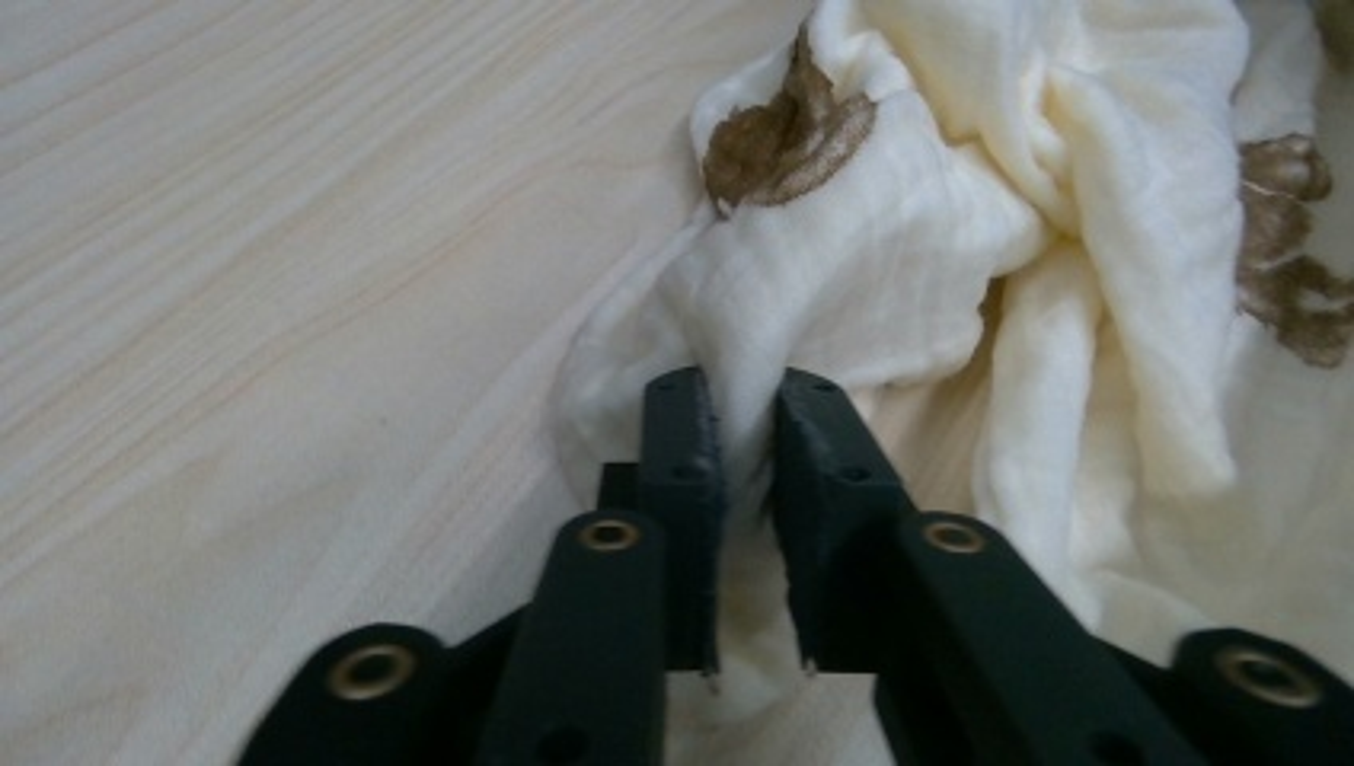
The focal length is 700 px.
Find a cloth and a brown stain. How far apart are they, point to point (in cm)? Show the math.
Cloth: pixel (956, 247), depth ~ 9.7 cm
Brown stain: pixel (783, 145), depth ~ 9.9 cm
Difference across the image ~ 2.8 cm
Depth difference = 9.9 - 9.7 = 0.2 cm
Straight-line distance = sqrt(difference across the image**2 + depth difference**2) = sqrt(2.8**2 + 0.2**2) = 2.8 cm
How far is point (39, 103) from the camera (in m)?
0.155
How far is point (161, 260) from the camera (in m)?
0.138
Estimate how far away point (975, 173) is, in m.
0.101
